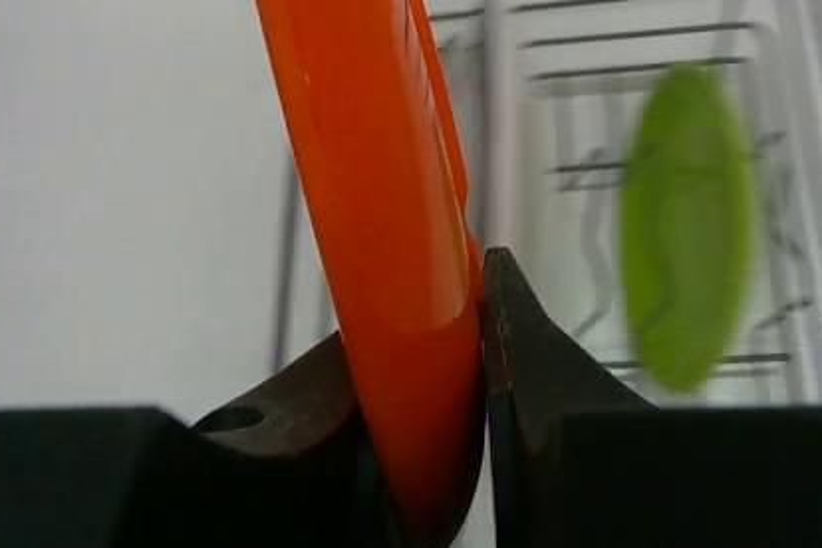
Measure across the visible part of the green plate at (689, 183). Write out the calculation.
True size ≈ 13.9 cm
Edge pixels: (681, 390), (692, 65)
Size in pixels = √((692 - 681)² + (390 - 65)²) = 325 px
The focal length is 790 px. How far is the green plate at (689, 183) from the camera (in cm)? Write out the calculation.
Distance = focal length × true size / size in pixels = 790 × 13.9 / 325 = 33.8 cm
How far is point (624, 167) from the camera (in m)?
0.42
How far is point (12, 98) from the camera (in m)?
0.56
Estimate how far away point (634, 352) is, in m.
0.41
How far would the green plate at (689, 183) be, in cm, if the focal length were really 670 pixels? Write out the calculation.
Distance = focal length × true size / size in pixels = 670 × 13.9 / 325 = 28.7 cm
